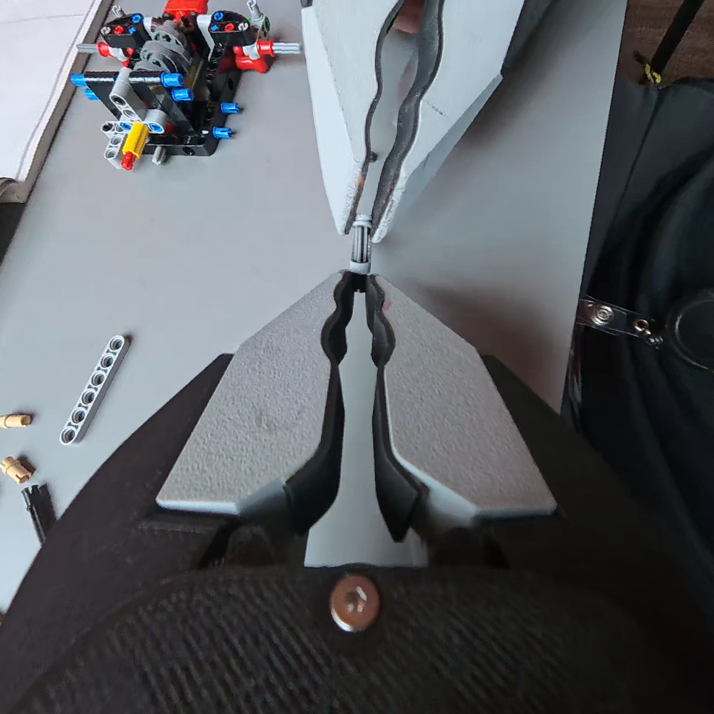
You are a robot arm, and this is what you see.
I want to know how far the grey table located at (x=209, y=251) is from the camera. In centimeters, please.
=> ~19 centimeters.
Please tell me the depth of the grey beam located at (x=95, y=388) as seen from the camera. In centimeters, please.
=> ~18 centimeters.
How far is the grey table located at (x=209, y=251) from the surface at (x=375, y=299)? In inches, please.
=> ~4 inches.
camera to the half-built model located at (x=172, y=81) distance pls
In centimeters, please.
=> ~17 centimeters.
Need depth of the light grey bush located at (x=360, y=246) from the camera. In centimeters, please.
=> ~14 centimeters.
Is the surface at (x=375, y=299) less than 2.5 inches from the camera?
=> Nope.
